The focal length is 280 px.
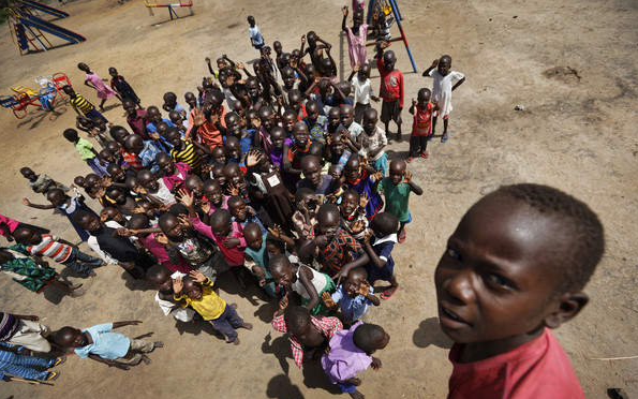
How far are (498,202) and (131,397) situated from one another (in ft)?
15.9

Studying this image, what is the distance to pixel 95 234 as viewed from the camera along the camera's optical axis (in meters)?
4.33

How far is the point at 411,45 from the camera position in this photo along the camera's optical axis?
9235 millimetres

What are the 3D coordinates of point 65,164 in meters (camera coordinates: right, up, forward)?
(-7.50, 1.03, 8.34)

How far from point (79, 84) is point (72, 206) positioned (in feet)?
36.9

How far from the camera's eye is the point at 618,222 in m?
4.03

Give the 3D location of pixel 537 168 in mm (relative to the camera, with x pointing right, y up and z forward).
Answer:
(3841, 537, 4958)

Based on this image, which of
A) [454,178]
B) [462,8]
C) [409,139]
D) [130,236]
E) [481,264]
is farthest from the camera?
[462,8]

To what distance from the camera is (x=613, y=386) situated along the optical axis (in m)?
2.84

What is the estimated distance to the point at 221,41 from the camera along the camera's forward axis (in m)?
12.8

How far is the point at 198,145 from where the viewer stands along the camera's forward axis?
510 cm

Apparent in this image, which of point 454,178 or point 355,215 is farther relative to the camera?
point 454,178

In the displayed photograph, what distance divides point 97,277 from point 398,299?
544cm

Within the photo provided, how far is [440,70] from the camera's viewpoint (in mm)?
5255

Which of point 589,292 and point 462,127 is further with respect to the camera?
point 462,127

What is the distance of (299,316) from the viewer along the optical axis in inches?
103

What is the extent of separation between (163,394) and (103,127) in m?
6.35

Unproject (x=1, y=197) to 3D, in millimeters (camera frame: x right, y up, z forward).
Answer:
(-8844, 45, 7834)

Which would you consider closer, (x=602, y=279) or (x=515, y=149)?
(x=602, y=279)

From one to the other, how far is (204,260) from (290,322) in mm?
1929

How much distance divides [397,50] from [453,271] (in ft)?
32.2

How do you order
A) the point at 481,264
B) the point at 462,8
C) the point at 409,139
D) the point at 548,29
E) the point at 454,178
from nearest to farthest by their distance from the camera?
the point at 481,264 → the point at 454,178 → the point at 409,139 → the point at 548,29 → the point at 462,8

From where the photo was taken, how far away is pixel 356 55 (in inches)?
294
